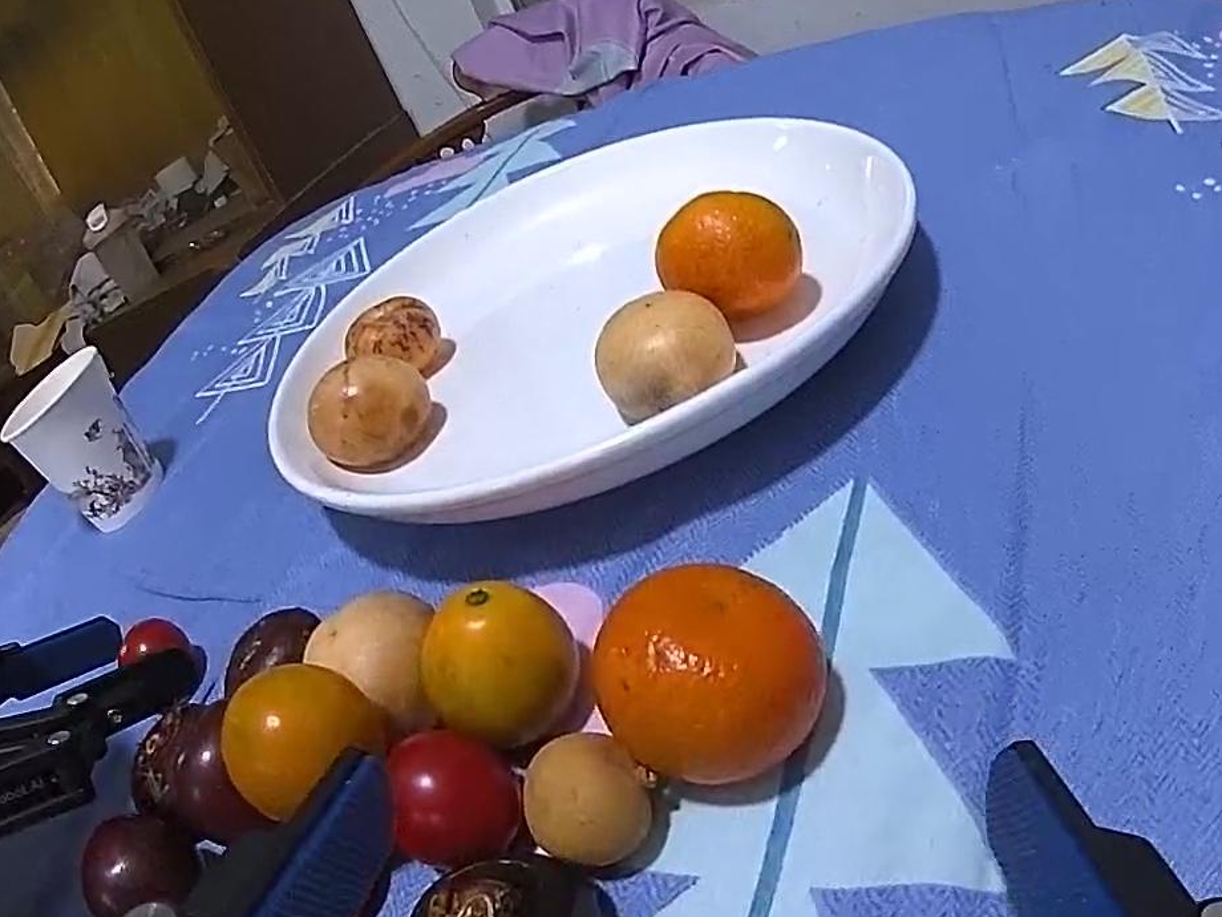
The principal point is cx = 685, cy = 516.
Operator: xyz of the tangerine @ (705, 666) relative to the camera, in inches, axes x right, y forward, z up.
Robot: 0.1, 5.8, -1.0
